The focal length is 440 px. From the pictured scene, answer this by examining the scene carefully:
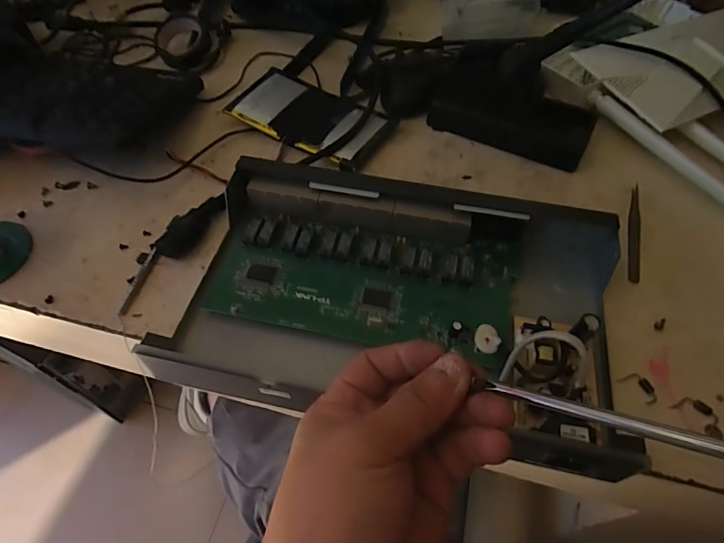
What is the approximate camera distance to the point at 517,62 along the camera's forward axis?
38.1cm

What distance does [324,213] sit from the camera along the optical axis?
349 millimetres

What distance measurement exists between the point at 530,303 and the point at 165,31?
474 millimetres

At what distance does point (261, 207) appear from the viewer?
35.3cm

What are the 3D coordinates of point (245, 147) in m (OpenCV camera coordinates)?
(-0.110, -0.117, 0.420)

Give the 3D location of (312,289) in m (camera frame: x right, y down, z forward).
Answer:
(-0.036, 0.013, 0.324)

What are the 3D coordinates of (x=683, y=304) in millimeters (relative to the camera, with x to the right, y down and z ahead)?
(236, 24, 324)

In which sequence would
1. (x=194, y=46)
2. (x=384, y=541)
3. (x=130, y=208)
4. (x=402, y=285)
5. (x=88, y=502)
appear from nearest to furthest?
(x=384, y=541), (x=402, y=285), (x=130, y=208), (x=194, y=46), (x=88, y=502)

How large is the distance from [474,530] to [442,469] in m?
0.753

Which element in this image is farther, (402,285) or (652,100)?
(652,100)

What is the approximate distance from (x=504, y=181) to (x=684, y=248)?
0.492 feet

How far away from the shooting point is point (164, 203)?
0.382 metres

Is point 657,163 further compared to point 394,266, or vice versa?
point 657,163

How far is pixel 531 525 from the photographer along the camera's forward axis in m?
0.537

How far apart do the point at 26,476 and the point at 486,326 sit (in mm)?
1087

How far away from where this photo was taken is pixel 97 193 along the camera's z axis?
386 mm

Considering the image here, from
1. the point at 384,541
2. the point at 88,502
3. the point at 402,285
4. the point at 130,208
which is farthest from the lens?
the point at 88,502

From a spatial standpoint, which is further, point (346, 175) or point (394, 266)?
point (346, 175)

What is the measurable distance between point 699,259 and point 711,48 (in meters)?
0.247

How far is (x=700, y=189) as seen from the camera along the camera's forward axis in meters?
0.381

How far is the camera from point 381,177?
40.0 centimetres

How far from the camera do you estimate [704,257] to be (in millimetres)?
345

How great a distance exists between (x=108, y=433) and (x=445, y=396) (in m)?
1.030
